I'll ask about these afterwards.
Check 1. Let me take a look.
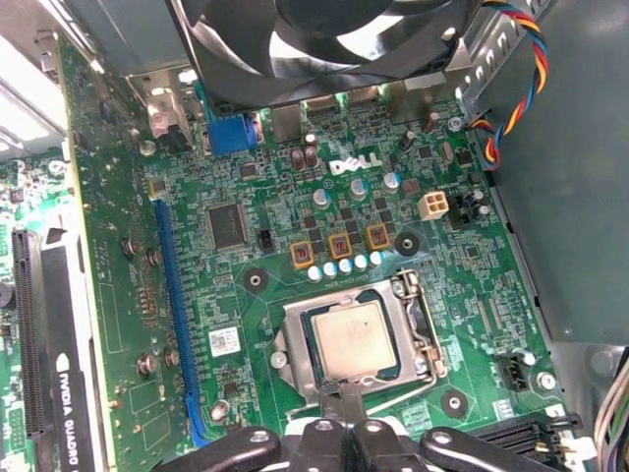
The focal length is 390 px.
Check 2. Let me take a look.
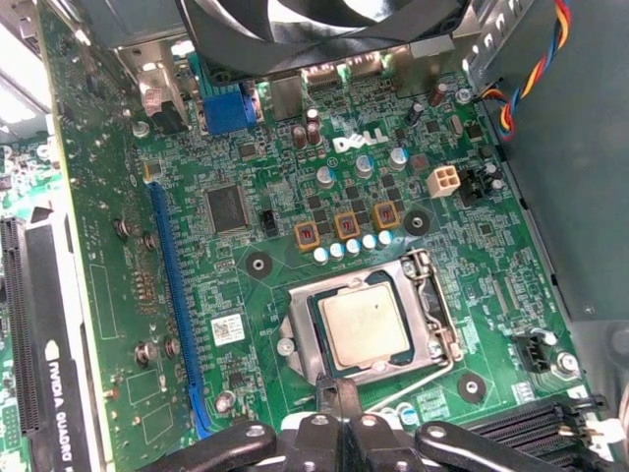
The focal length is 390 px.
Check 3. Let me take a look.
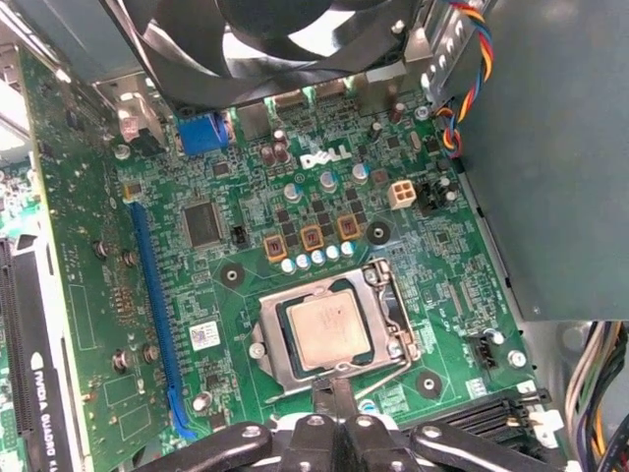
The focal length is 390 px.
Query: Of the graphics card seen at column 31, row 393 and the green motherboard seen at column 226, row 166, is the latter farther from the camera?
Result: Yes.
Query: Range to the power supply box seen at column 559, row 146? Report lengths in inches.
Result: Approx. 5.4 inches.
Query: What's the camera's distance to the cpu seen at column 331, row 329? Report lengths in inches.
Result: Approx. 7.0 inches.
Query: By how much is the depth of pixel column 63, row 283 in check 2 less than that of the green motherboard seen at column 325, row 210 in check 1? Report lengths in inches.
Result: 3.6 inches.
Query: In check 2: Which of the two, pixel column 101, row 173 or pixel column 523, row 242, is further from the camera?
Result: Pixel column 523, row 242.
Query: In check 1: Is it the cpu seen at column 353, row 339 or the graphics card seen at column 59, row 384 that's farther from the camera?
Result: The cpu.
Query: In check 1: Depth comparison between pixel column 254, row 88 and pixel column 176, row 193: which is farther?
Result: Pixel column 176, row 193.
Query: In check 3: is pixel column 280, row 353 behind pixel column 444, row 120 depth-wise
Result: No.
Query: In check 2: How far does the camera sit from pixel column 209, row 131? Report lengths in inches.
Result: Approx. 7.2 inches.
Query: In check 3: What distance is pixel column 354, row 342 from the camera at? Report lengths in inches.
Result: Approx. 7.0 inches.
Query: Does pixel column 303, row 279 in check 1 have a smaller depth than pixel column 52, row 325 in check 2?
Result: No.
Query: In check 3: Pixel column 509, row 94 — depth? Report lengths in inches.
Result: Approx. 6.1 inches.
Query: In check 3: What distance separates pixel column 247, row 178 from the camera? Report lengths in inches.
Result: Approx. 7.8 inches.
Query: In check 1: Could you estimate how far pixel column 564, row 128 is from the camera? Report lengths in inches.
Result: Approx. 5.9 inches.
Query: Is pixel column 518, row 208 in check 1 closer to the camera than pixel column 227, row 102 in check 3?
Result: No.
